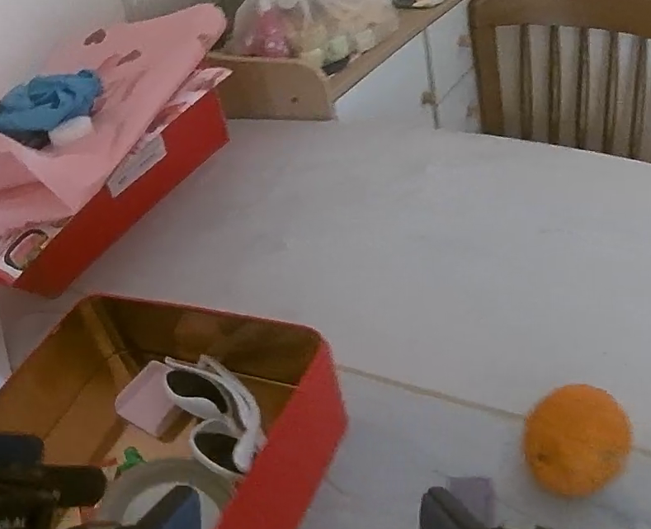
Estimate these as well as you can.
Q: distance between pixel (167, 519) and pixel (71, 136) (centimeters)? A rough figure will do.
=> It's about 41 cm.
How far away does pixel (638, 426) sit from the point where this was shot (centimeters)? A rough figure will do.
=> The camera is 30 cm from pixel (638, 426).
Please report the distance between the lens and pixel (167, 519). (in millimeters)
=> Around 105 mm.
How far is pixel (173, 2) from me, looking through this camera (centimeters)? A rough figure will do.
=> Looks like 75 cm.
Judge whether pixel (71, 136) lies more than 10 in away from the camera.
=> Yes
